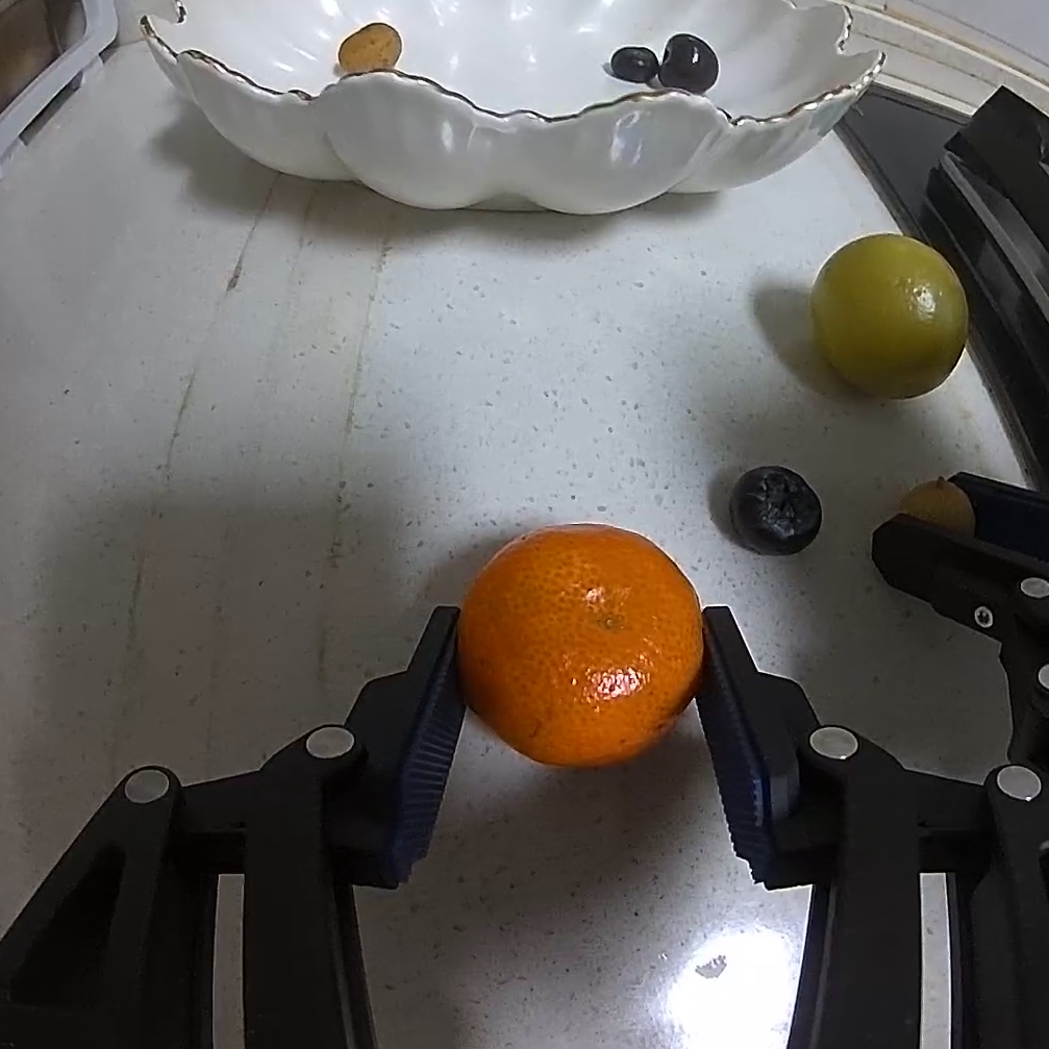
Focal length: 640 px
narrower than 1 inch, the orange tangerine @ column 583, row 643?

no

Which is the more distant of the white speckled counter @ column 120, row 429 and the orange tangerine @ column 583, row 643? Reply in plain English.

Between the white speckled counter @ column 120, row 429 and the orange tangerine @ column 583, row 643, the more distant from the lens is the white speckled counter.

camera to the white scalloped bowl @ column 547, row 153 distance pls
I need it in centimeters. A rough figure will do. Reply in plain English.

The depth of the white scalloped bowl @ column 547, row 153 is 14 centimeters.

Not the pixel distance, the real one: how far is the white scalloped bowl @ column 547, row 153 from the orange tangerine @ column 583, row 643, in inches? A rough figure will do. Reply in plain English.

The white scalloped bowl @ column 547, row 153 and the orange tangerine @ column 583, row 643 sit about 4 inches from each other.

